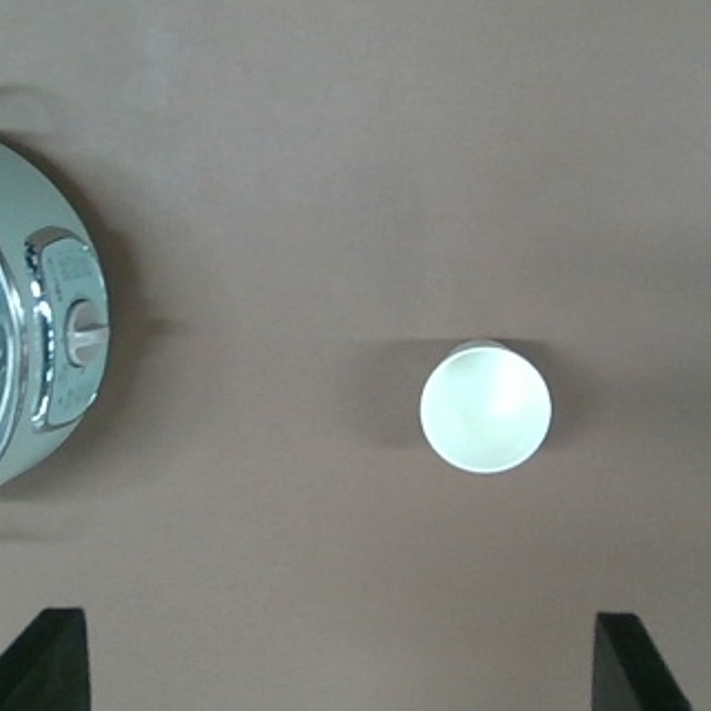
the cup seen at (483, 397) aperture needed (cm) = 7.7
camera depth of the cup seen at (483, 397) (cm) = 50.8
